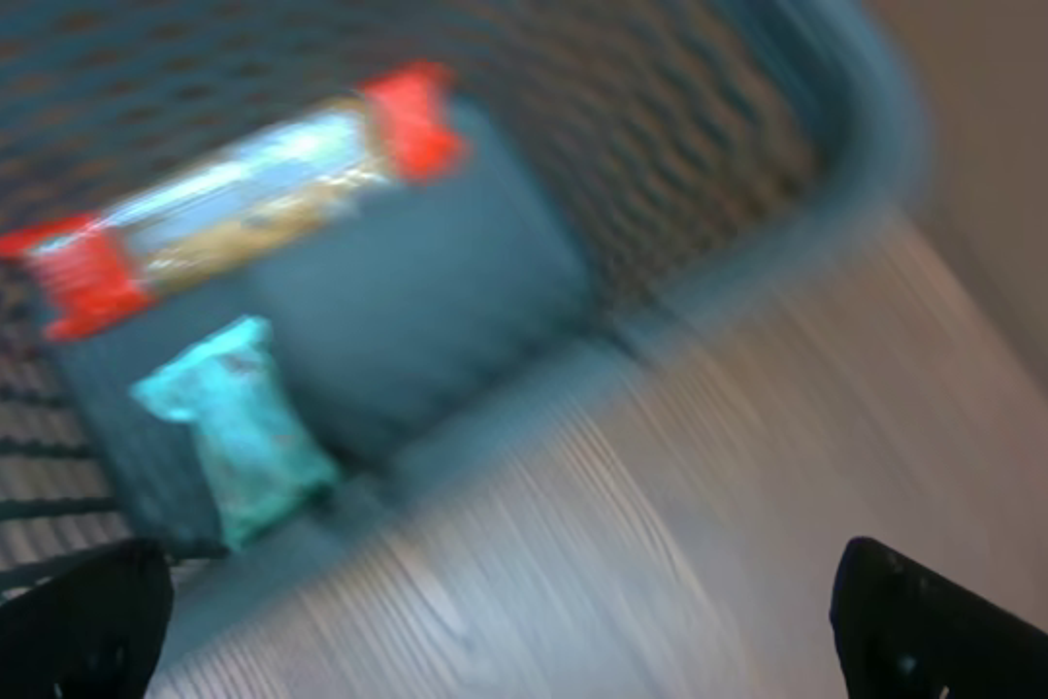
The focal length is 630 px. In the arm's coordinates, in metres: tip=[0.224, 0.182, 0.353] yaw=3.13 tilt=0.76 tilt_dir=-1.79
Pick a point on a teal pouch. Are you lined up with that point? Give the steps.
Teal pouch: pixel (214, 391)
Spot straight below the gripper: (387, 540)
Gap right in the picture ≈ -0.114 m
Gap up in the picture ≈ 0.089 m
Picture right, in the arm's axes = (cos(yaw), sin(yaw)) = (cos(3.13), sin(3.13)) = (-1.000, 0.012)
Picture up, in the arm's axes = (-sin(yaw), cos(yaw)) = (-0.012, -1.000)
Move = gap right × picture right + gap up × picture up = -0.114 × (-1.000, 0.012) + 0.089 × (-0.012, -1.000) = (0.113, -0.090) m
Goal = tip + move = (0.224, 0.182) + (0.113, -0.090) = (0.337, 0.092) m
Distance to move = √(0.113² + (-0.090)²) = 0.144 m
Lined up (within 0.02 m)? 0.144 ≥ 0.02, so no
